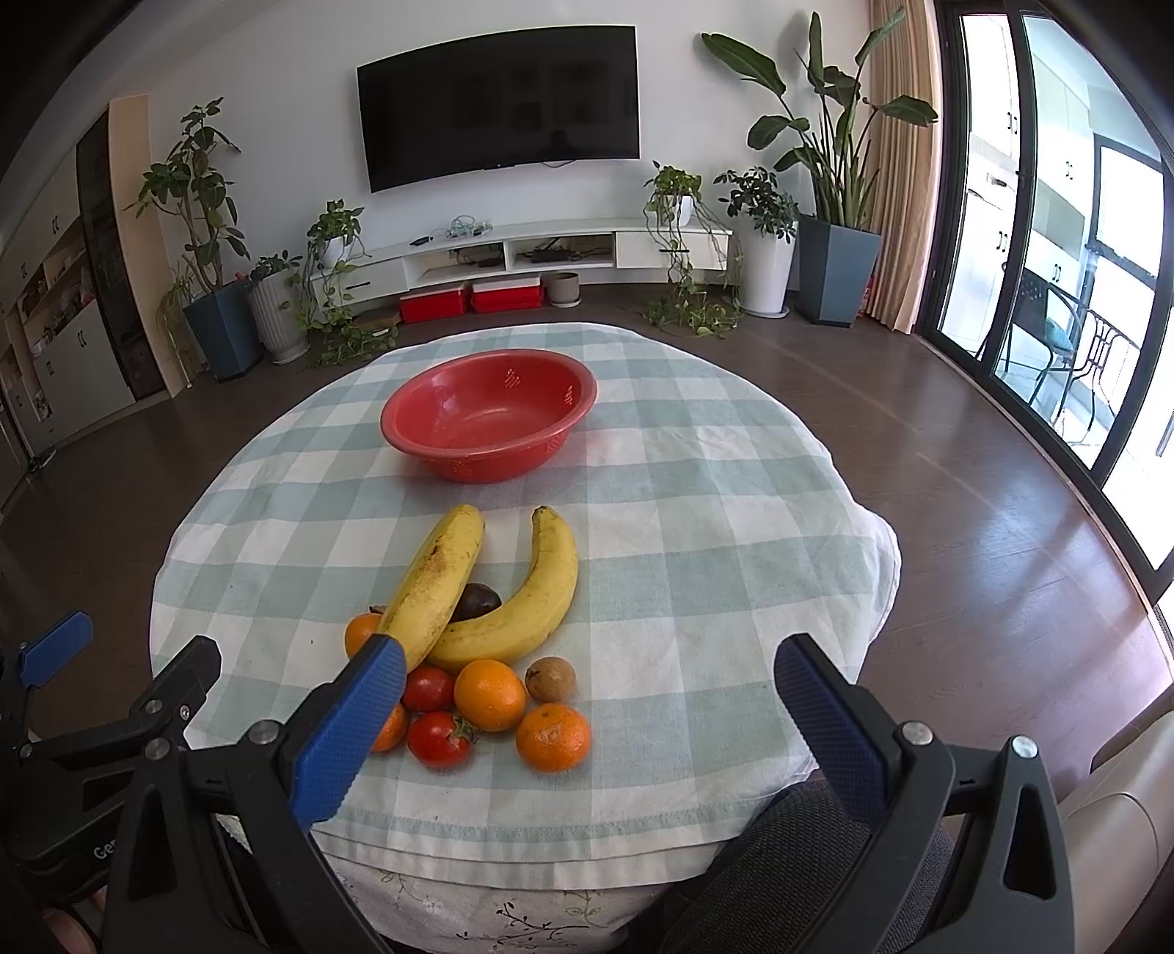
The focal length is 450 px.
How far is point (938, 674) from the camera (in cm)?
69.5
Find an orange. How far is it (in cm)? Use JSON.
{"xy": [552, 740], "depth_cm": 19.3}
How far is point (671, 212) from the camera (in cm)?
161.9
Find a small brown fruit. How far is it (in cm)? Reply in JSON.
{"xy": [548, 677], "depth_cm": 22.5}
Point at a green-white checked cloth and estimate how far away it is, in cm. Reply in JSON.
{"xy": [723, 538], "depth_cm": 32.1}
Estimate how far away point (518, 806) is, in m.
0.192
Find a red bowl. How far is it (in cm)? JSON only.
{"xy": [491, 415], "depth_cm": 45.8}
